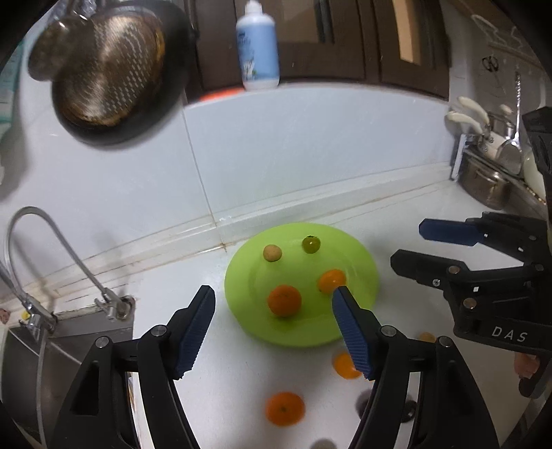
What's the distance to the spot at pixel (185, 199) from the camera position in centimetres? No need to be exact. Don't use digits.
Thirty-two centimetres

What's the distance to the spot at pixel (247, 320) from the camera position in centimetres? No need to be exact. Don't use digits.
Twenty-five centimetres

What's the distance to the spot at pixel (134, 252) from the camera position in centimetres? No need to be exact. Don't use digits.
Thirty-three centimetres

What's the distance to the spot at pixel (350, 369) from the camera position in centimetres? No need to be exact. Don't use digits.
Eighteen centimetres

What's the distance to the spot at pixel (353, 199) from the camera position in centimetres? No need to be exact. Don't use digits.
Forty-two centimetres

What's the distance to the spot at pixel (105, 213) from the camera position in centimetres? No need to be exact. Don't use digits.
Twenty-eight centimetres

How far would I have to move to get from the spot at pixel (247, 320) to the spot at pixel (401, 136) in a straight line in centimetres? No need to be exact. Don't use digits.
Forty-seven centimetres

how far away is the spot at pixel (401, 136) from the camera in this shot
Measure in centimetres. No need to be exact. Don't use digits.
Thirty-seven centimetres

